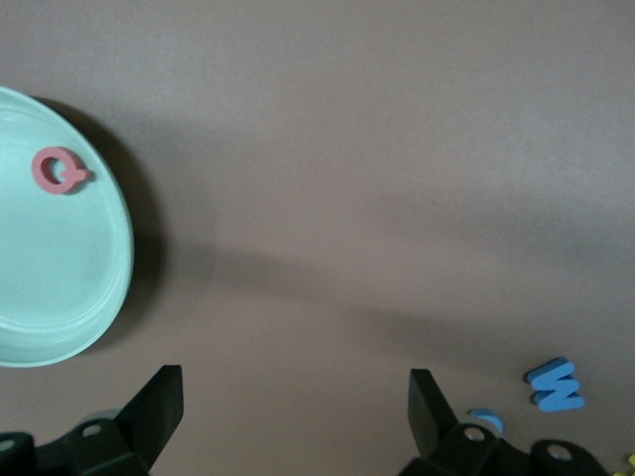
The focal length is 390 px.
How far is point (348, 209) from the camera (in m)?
0.267
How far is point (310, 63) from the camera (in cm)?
24.7
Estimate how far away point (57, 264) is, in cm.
28.5
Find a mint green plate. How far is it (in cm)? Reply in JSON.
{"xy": [64, 243], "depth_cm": 28.1}
